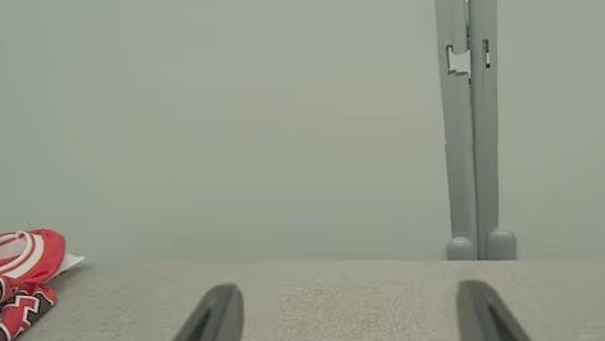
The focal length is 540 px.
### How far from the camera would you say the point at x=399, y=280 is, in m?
0.421 m

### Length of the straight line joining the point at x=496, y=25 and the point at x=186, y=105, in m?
0.422 m

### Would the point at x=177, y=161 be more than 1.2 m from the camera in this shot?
No

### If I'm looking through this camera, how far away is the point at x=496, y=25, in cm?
65.5 cm

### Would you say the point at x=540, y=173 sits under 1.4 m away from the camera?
Yes

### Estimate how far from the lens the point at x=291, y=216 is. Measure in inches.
31.6 in

